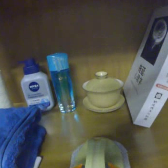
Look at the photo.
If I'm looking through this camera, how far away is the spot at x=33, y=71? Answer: ~31.9 centimetres
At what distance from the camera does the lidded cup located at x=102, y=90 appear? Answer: ~28.5 centimetres
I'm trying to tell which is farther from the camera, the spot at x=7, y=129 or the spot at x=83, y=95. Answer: the spot at x=83, y=95
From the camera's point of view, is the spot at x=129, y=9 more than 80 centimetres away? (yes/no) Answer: no
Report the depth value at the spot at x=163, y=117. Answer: ~27.1 centimetres
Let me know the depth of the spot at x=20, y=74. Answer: ~39.0 centimetres
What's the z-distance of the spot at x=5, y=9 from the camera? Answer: ~32.4 centimetres
